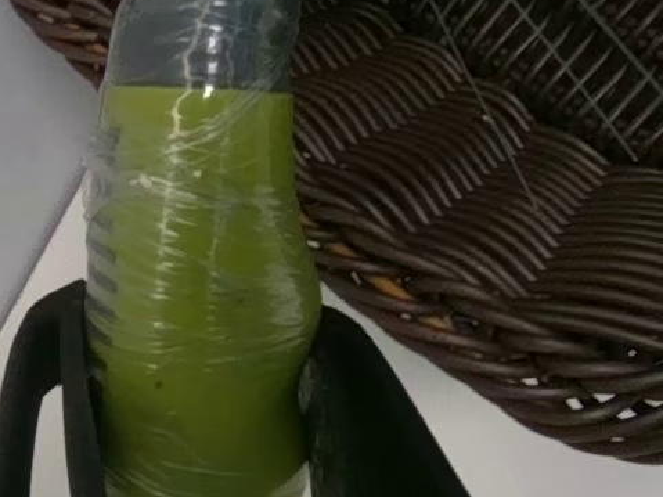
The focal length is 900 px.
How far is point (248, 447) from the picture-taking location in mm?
114

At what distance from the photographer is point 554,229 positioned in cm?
20.7

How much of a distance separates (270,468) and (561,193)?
0.416ft

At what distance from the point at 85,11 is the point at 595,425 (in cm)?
12.9

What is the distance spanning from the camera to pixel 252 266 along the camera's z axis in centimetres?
11.0

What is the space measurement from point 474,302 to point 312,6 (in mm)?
113

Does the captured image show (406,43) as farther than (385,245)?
Yes

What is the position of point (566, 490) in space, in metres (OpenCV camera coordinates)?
(0.066, 0.070, 0.272)

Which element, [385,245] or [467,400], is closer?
[385,245]

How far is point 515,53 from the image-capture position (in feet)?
0.829

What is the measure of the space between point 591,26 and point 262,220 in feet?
0.527

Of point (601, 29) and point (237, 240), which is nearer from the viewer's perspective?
point (237, 240)

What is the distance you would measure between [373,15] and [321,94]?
0.057m

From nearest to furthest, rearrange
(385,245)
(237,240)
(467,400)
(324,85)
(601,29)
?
(237,240), (385,245), (324,85), (601,29), (467,400)

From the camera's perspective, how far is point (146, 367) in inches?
4.28

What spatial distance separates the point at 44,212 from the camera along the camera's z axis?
34.4cm

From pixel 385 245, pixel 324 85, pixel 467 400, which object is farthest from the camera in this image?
pixel 467 400

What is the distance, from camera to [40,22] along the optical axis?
19.3 centimetres

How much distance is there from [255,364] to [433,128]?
0.403ft

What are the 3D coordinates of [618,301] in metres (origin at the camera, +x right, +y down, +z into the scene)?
(0.051, 0.010, 0.179)

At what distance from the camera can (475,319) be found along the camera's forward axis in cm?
17.9

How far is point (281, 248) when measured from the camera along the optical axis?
112 millimetres

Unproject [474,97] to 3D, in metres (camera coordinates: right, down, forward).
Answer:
(0.034, -0.037, 0.244)
